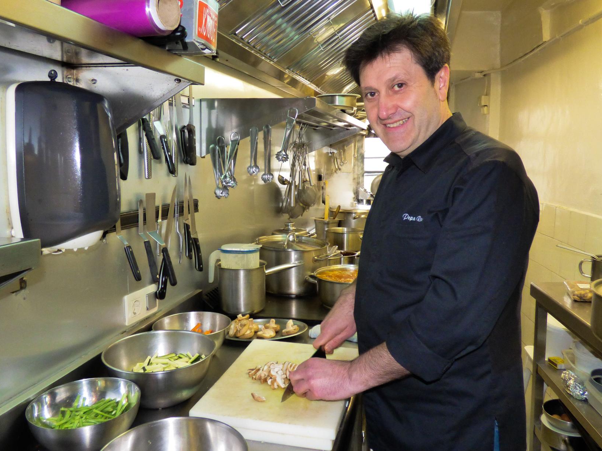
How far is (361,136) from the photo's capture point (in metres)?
5.36

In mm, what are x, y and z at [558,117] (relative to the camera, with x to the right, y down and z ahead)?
(1641, -687, 2960)

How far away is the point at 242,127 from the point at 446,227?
1035 mm

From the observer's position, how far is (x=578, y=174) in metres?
2.69

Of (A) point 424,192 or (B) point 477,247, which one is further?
(A) point 424,192

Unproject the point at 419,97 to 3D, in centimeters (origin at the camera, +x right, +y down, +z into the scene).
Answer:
(32, -34, 125)

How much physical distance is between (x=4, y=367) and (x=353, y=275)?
1.48 m

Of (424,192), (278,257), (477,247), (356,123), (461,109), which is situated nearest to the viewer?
(477,247)

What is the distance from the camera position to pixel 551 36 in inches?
121

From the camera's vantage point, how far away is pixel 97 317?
1.35 m

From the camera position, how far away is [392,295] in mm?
1250

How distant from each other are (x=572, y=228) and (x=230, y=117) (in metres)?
2.12

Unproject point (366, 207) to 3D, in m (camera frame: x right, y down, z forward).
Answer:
(0.68, -0.18, 4.82)

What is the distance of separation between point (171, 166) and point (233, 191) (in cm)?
71

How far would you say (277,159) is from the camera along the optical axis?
7.06ft

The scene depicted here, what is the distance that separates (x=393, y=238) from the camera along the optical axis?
1.26 metres

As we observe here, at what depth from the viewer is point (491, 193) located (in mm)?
1027

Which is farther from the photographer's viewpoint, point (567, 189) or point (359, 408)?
point (567, 189)

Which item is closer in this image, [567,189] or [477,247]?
[477,247]

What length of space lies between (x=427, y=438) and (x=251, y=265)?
0.90 m

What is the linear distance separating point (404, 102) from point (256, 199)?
4.87 feet

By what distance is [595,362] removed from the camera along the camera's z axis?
1768 mm

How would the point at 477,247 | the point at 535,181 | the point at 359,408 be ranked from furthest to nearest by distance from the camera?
the point at 535,181
the point at 359,408
the point at 477,247
